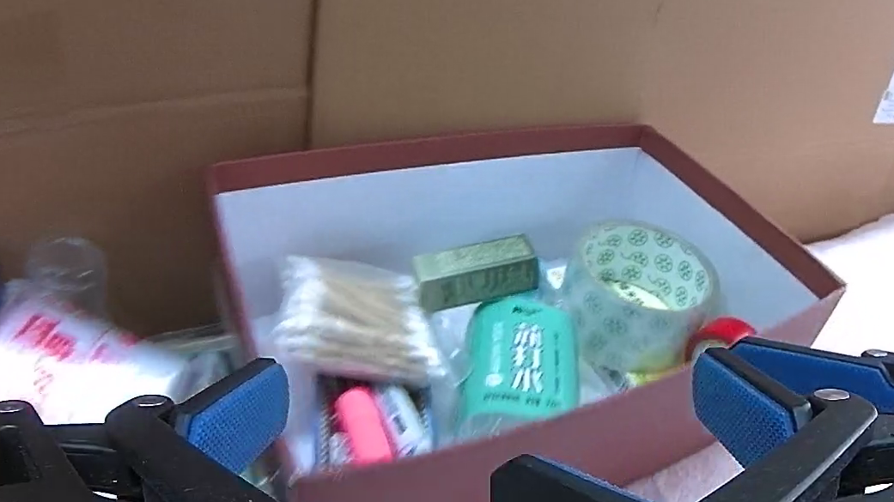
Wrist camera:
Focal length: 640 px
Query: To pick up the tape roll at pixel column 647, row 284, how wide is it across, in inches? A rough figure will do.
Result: roughly 3 inches
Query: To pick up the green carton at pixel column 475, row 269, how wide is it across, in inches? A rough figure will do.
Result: roughly 1 inch
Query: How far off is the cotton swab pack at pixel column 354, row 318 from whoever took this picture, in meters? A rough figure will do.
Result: roughly 0.30 meters
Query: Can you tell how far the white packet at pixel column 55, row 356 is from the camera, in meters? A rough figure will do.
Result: roughly 0.22 meters
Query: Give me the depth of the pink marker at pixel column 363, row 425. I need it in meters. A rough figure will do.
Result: roughly 0.27 meters
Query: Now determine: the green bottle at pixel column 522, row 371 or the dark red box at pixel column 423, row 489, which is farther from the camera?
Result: the green bottle
